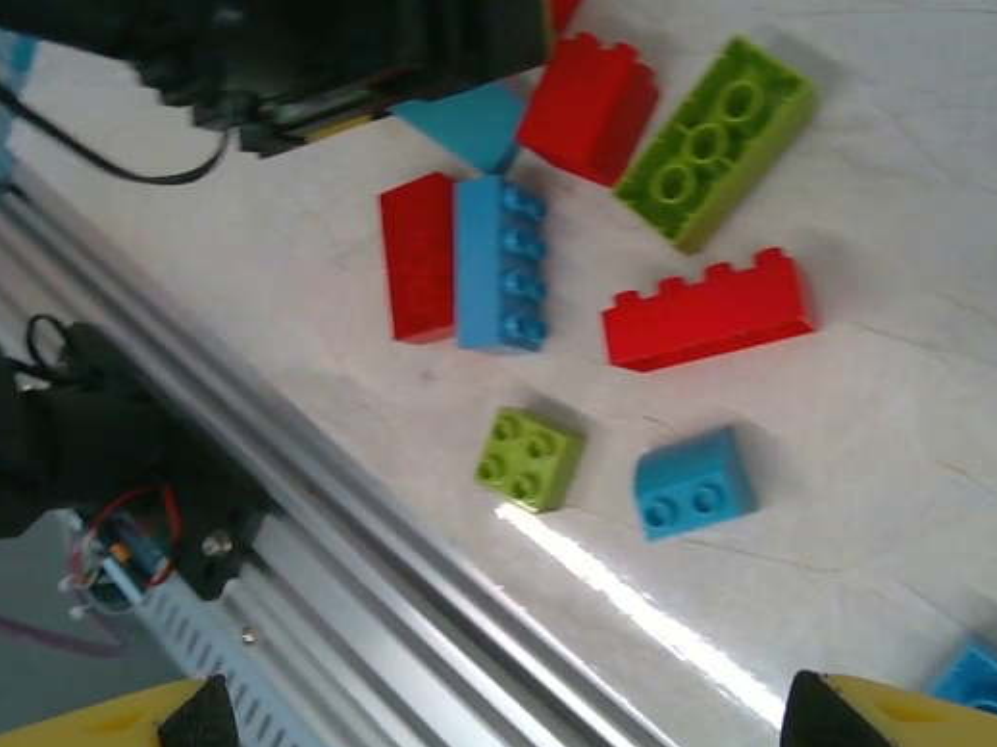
* **viewer distance to the lime green studded plastic brick (centimeters):** 25
* **the lime green studded plastic brick span across (centimeters):** 4
